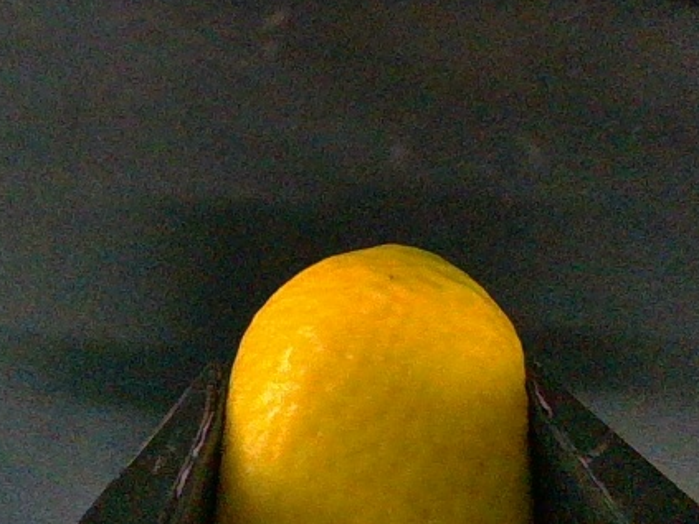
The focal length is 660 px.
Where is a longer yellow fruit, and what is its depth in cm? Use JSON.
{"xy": [374, 481], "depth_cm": 7.9}
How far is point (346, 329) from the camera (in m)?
0.086
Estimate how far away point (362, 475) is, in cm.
7.9
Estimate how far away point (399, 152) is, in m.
0.169
